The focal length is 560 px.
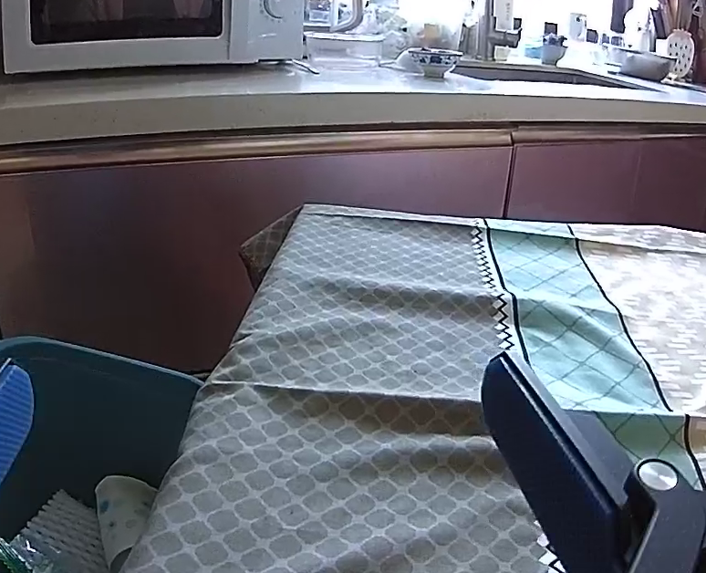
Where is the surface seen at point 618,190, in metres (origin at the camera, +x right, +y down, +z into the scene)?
(0.499, -0.158, 0.951)

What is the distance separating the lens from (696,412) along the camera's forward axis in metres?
0.28

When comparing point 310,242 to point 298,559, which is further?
point 310,242

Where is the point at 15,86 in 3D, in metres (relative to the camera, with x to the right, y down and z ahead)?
(-0.437, -0.254, 0.603)

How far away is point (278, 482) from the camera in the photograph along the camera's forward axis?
0.23 meters

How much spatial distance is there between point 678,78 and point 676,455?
173.2 cm

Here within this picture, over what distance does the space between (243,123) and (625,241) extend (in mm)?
428

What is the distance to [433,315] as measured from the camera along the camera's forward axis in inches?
14.28

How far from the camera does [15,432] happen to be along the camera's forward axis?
3.61 inches

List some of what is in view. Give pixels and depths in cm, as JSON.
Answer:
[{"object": "blue bin", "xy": [104, 399], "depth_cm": 37.2}]

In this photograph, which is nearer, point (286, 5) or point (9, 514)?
point (9, 514)

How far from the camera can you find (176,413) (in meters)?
0.37

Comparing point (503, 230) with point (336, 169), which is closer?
point (503, 230)

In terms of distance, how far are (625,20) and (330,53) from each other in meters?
1.37

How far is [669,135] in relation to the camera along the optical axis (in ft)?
3.20

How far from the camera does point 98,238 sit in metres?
0.60

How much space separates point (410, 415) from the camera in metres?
0.27

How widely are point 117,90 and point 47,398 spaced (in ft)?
1.31
